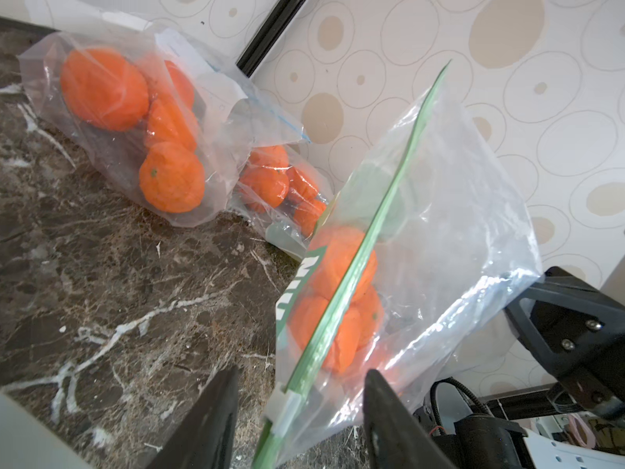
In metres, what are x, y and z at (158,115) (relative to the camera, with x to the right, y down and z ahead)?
(-0.161, -0.116, 0.264)

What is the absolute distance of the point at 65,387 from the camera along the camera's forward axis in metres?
0.172

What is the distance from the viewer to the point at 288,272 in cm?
41.8

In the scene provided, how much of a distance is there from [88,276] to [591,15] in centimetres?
76.5

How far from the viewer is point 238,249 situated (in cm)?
35.5

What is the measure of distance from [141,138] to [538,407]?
0.947 metres

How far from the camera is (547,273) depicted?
253 millimetres

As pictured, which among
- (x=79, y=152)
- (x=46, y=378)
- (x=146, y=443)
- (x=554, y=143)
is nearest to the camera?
(x=46, y=378)

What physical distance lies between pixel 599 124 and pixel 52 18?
0.844 metres

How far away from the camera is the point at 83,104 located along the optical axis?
223 millimetres

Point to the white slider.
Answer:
(282, 405)

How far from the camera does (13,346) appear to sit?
0.531 feet

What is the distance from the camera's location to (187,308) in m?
0.263

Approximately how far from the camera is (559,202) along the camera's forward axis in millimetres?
536

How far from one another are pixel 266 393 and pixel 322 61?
0.613 meters

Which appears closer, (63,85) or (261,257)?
(63,85)

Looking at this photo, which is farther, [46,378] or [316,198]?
[316,198]

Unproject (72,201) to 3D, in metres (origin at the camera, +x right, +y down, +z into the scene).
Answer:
(-0.221, -0.029, 0.228)
